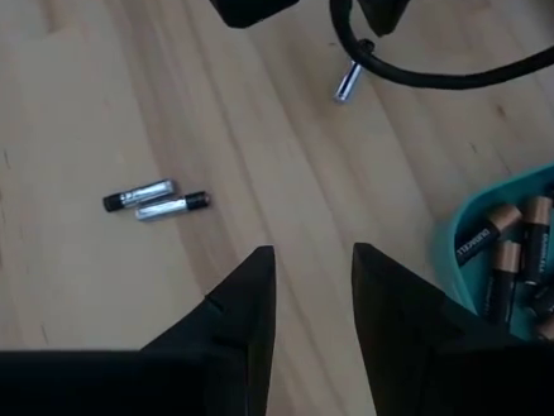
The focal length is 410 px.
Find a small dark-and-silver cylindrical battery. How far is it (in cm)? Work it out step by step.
Position in the image: (154, 211)
Opposite edges: (135, 215), (209, 198)
Apparent size = √((209 - 135)² + (215 - 198)²) = 76 px
Real size ≈ 4.5 cm
Distance = focal length · real size / apparent size = 410 · 4.5 / 76 = 24.3 cm
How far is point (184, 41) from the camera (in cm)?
27.0
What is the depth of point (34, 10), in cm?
28.0
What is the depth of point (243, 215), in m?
0.250
